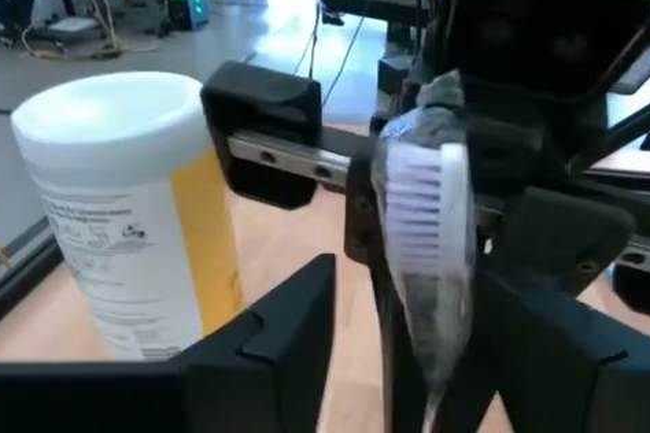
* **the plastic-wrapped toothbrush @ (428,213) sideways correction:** Right by 0.4 cm
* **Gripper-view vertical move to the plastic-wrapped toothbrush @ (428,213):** Up
